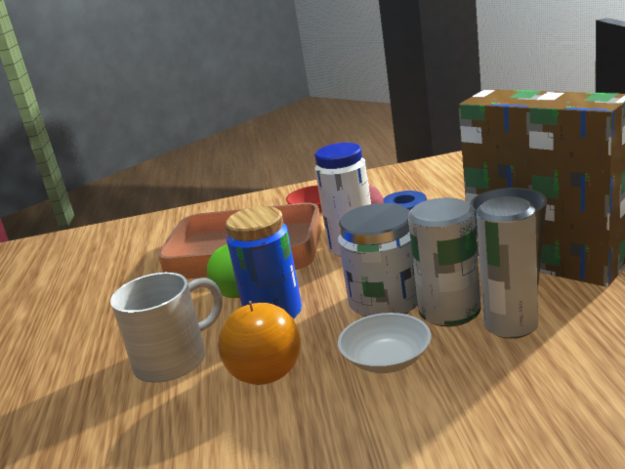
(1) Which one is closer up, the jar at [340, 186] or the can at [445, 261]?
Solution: can
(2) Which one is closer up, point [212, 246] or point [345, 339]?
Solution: point [345, 339]
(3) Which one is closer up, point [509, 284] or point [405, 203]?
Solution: point [509, 284]
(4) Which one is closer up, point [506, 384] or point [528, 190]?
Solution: point [506, 384]
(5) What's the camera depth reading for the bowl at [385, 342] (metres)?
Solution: 0.711
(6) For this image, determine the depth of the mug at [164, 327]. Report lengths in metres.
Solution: 0.693
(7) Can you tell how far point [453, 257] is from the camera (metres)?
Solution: 0.687
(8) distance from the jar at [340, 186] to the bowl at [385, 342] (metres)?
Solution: 0.227
